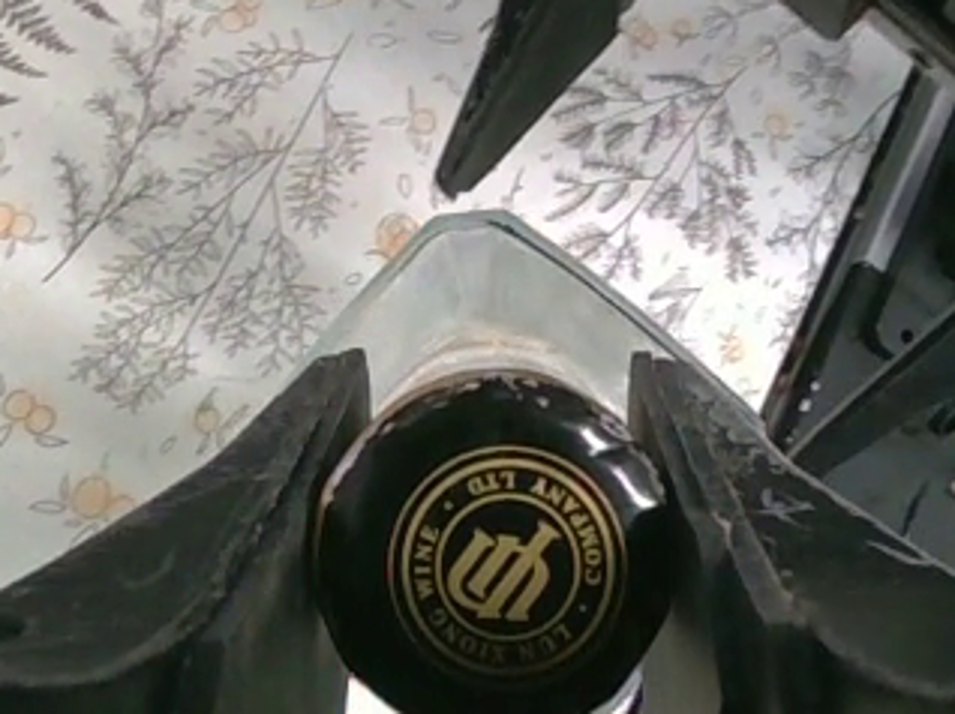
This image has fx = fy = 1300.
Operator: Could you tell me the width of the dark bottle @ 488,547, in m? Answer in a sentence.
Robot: From the image, the width of the dark bottle @ 488,547 is estimated at 0.03 m.
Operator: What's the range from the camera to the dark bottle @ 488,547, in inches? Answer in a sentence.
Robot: In camera coordinates, the dark bottle @ 488,547 has a depth of 4 in.
